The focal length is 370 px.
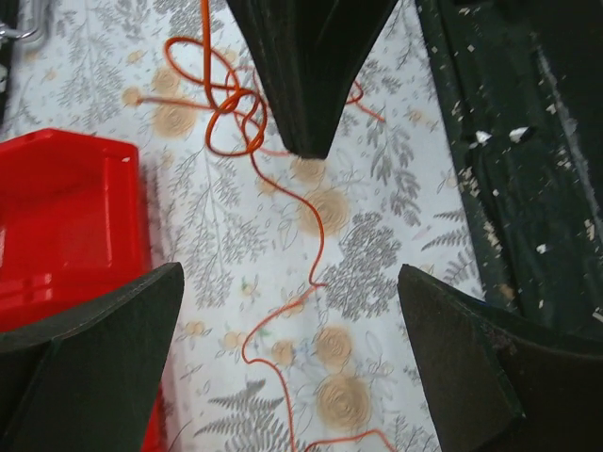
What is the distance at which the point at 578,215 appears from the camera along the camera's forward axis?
0.881 feet

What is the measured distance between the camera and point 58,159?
0.300 meters

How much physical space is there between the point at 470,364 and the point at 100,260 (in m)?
0.326

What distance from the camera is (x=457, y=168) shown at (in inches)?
11.57

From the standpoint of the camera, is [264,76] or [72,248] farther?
[72,248]

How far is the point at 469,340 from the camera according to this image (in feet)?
0.297

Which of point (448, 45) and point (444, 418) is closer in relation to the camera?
point (444, 418)

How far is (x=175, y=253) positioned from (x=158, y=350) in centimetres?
20.6

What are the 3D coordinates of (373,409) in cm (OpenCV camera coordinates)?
(5.8, 13.1, 26.8)

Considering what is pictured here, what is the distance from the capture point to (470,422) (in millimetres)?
90

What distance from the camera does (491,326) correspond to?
8.5 cm

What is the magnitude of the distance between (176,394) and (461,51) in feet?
1.218

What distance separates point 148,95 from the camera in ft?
1.184

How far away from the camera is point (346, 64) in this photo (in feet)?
0.400

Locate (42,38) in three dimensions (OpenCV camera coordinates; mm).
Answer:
(-277, -211, 403)

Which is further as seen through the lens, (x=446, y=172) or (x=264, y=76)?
(x=446, y=172)

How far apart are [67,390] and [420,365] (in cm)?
10.3
